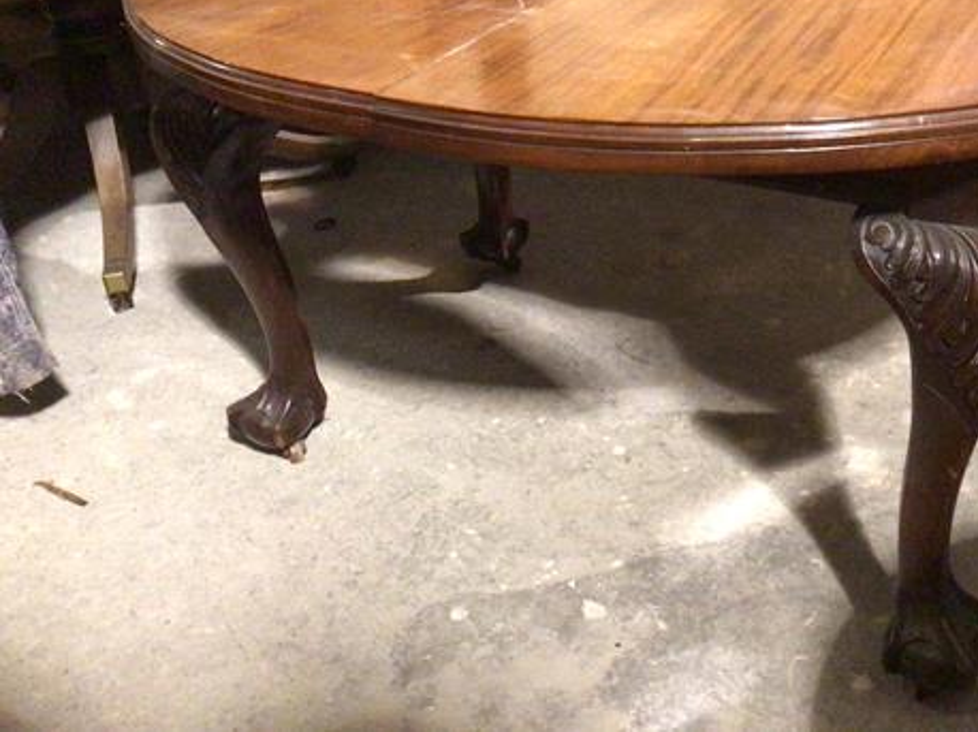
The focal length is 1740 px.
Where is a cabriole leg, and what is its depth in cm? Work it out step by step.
Position in the image: (949, 400)
Endpoints: (923, 694), (961, 186)
Size in the image = √((961 − 923)² + (694 − 186)²) = 509 px
Actual size ≈ 56.9 cm
Depth = focal length × actual size / size in the image = 1740 × 56.9 / 509 = 194.5 cm
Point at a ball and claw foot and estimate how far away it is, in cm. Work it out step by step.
Position in the image: (938, 641)
Endpoints: (906, 677), (976, 600)
Size in the image = √((976 − 906)² + (677 − 600)²) = 104 px
Actual size ≈ 12.7 cm
Depth = focal length × actual size / size in the image = 1740 × 12.7 / 104 = 212.5 cm
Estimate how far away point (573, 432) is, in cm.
266.2
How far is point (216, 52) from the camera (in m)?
2.02
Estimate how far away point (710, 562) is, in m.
2.38
